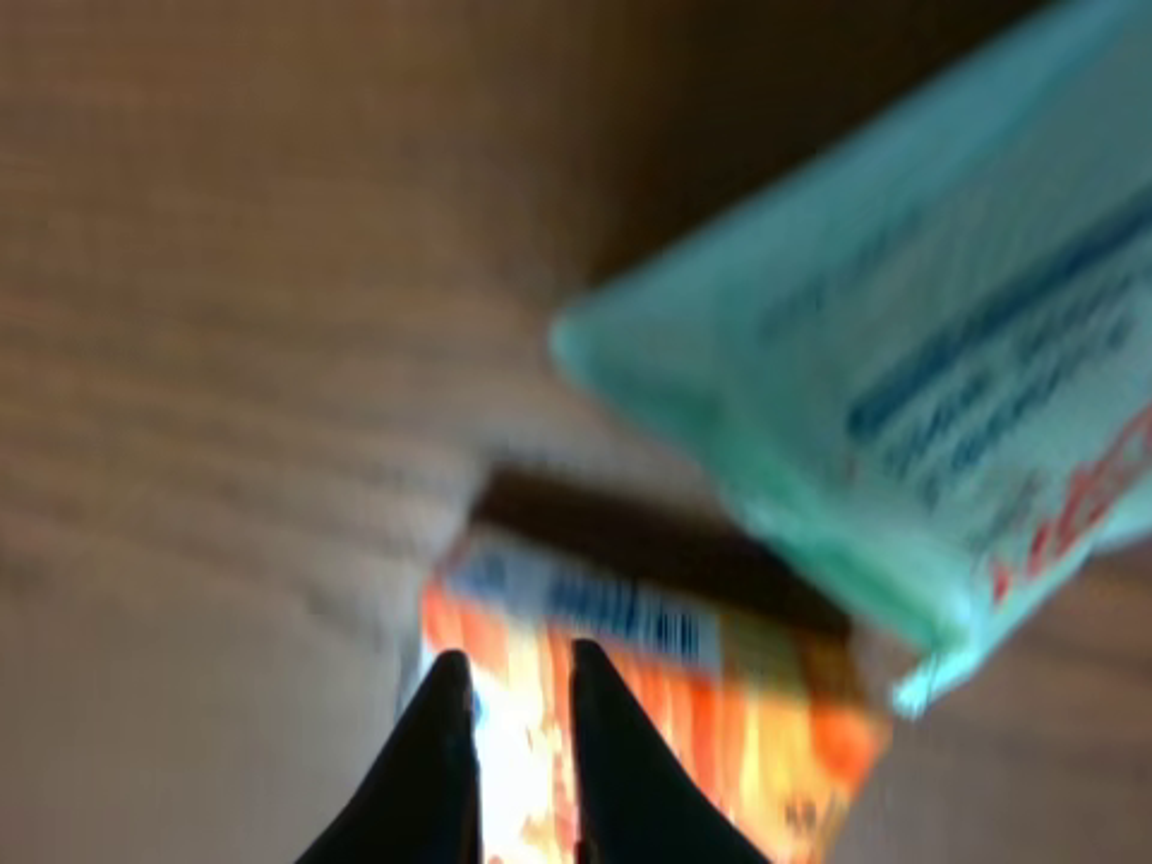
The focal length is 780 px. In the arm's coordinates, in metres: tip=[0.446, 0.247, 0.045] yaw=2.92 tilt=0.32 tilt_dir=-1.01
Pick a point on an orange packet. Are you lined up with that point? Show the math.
Orange packet: pixel (704, 649)
Where the gripper would land: (547, 603)
Gap right in the image ≈ 0.025 m
Gap up in the image ≈ -0.003 m
Image right, in the arm's axes = (cos(yaw), sin(yaw)) = (cos(2.92), sin(2.92)) = (-0.976, 0.220)
Image up, in the arm's axes = (-sin(yaw), cos(yaw)) = (-0.220, -0.976)
Move = gap right × image right + gap up × image up = 0.025 × (-0.976, 0.220) + (-0.003) × (-0.220, -0.976) = (-0.024, 0.008) m
Goal = tip + move = (0.446, 0.247) + (-0.024, 0.008) = (0.422, 0.255) m
Length of the move = √((-0.024)² + 0.008²) = 0.025 m
Lined up (within 0.02 m)? 0.025 ≥ 0.02, so no
